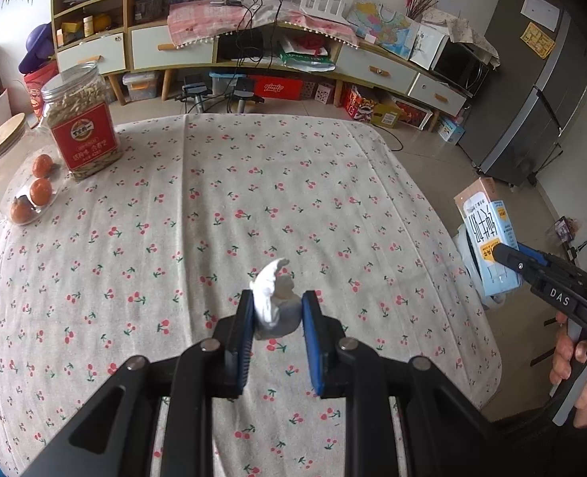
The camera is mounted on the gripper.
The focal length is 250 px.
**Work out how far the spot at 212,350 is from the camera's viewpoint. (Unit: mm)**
70 millimeters

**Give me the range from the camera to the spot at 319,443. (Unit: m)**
0.163 meters

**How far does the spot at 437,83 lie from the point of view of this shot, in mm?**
1006 millimeters

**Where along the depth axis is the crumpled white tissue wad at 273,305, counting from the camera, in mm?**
105 millimeters

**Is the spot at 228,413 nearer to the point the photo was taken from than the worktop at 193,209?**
Yes

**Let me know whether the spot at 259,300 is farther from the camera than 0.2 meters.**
No

